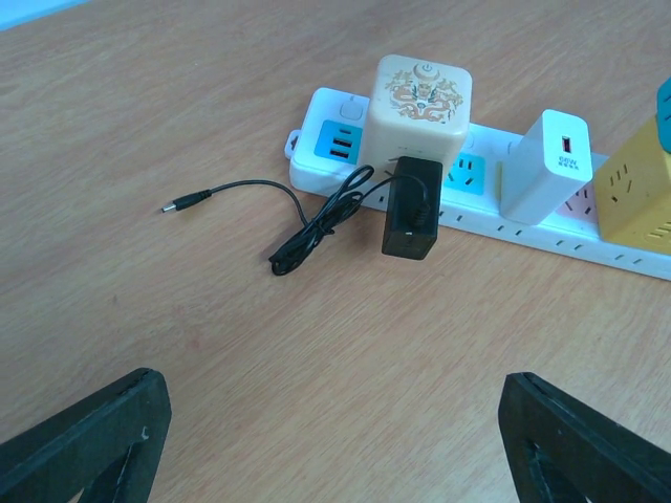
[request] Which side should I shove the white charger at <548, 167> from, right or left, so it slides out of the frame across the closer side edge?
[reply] left
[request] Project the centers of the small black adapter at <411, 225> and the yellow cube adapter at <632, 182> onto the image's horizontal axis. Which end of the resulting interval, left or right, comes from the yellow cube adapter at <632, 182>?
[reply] right
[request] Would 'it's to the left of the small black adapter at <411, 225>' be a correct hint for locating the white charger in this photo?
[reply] no
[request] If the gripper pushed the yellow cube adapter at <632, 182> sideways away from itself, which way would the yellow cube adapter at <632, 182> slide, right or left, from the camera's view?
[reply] right
